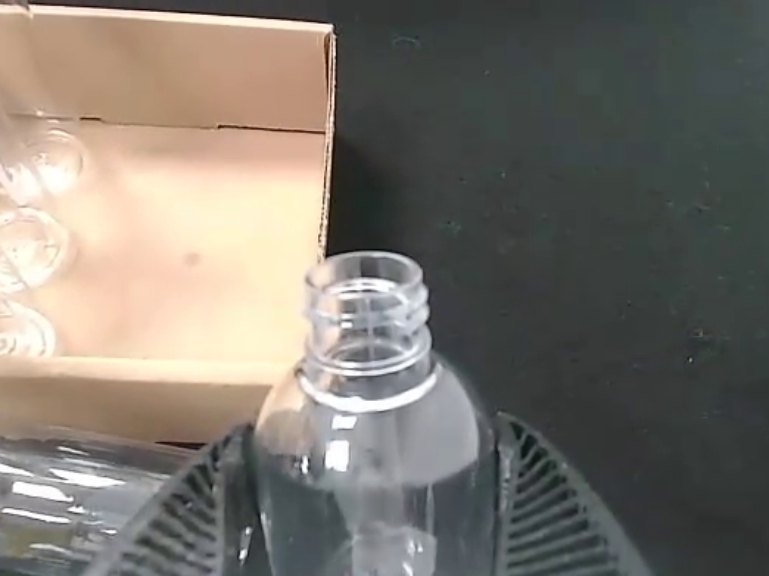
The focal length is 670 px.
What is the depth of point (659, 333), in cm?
24.7
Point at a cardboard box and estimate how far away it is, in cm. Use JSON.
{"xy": [201, 117], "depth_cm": 27.9}
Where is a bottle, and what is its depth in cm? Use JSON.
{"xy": [24, 500], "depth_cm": 18.5}
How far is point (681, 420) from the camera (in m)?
0.232
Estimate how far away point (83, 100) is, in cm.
28.0
